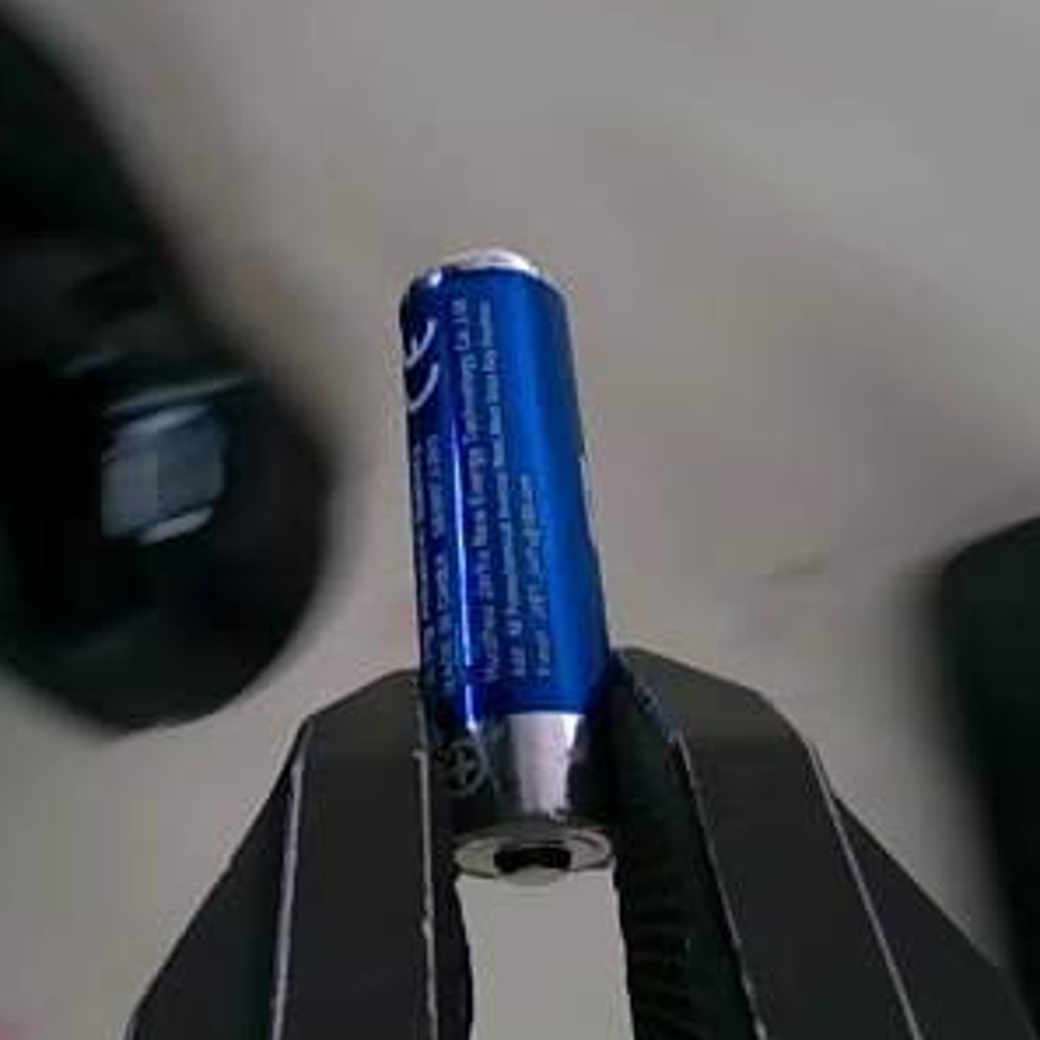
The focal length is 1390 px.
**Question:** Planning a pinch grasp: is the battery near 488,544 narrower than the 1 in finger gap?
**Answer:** Yep

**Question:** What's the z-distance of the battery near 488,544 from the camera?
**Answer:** Somewhere near 10.2 cm.

